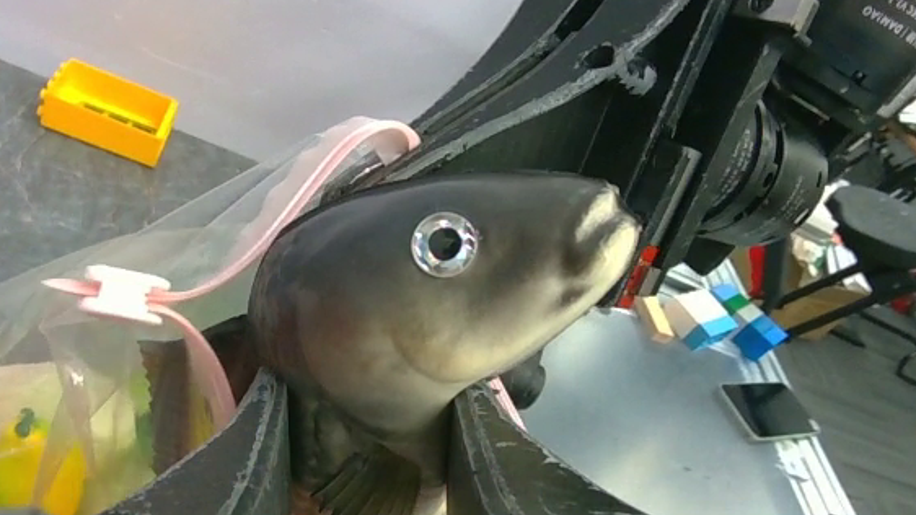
How far do I shift left or right to line up with the toy fish @ (432, 274) (meters)? A rough figure will do. Number only. Use signs: + is right.
=> 0.01
